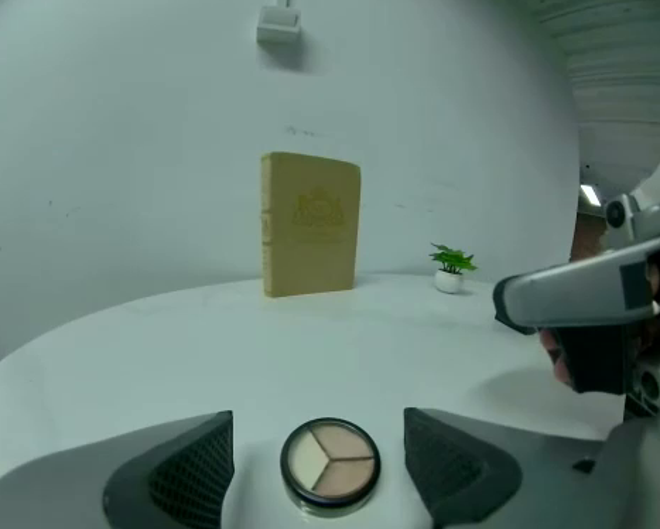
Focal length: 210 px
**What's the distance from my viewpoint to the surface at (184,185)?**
Approximately 38.2 cm.

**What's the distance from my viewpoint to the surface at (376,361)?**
Approximately 18.7 cm.

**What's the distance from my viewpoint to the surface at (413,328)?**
Approximately 25.5 cm.

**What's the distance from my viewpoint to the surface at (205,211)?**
Approximately 40.5 cm.

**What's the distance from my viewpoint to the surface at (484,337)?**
Approximately 23.4 cm.

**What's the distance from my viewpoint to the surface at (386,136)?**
Approximately 50.1 cm.

